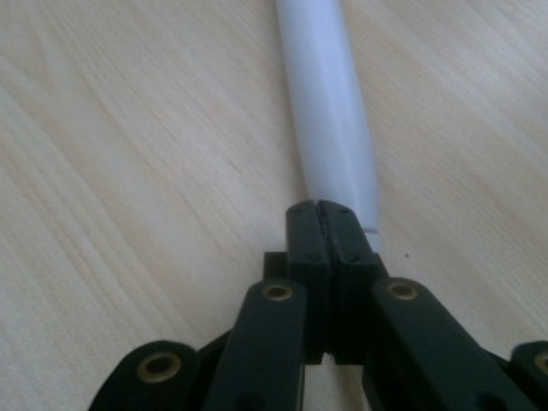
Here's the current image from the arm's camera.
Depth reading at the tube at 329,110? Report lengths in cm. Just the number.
11.4
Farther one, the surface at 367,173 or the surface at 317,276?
surface at 367,173
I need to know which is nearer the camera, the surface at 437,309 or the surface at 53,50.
surface at 437,309
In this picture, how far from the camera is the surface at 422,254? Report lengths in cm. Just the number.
13.1
